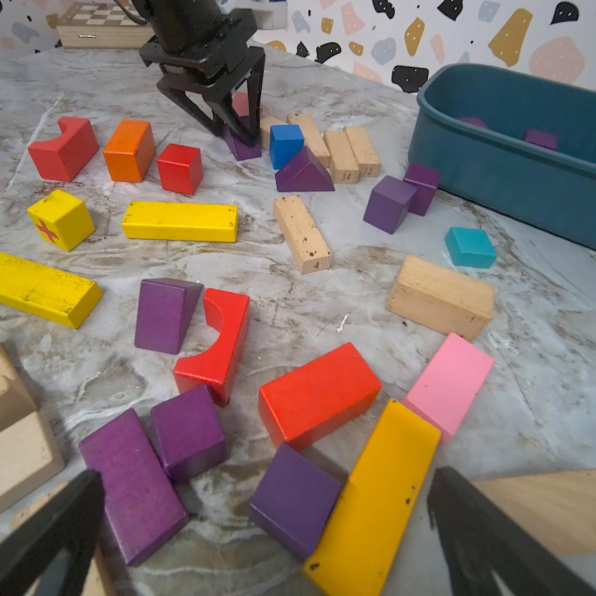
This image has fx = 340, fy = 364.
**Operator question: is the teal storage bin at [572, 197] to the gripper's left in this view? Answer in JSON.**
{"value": false}

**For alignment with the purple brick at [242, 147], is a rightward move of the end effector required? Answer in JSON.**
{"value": false}

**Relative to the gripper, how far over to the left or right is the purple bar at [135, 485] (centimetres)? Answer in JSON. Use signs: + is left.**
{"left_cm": 6.2}

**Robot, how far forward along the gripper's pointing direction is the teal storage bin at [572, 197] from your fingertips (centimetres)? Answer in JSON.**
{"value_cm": 21.4}

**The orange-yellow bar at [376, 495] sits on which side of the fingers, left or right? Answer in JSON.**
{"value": "right"}

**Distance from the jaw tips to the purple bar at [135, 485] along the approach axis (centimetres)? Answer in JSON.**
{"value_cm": 3.8}

